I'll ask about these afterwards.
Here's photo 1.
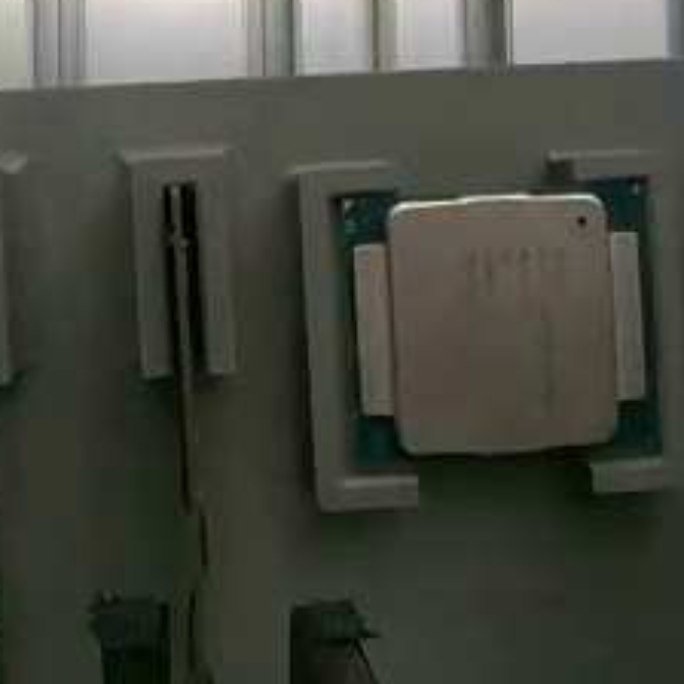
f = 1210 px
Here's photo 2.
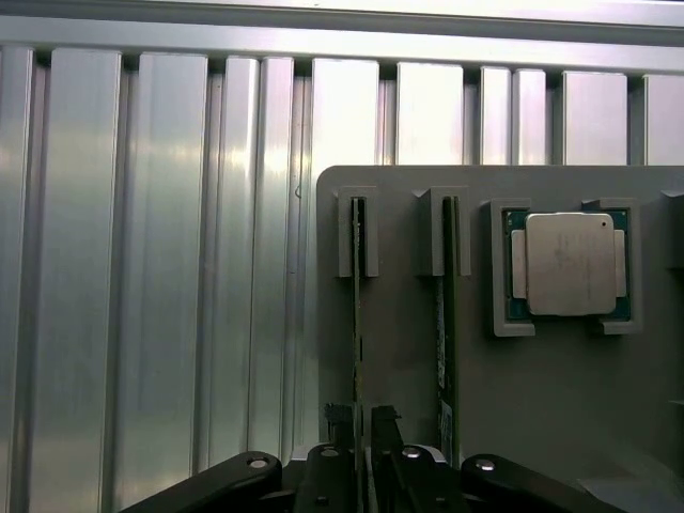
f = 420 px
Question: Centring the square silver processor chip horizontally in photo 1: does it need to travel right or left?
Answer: Left.

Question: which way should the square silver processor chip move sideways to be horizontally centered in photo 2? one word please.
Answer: Left.

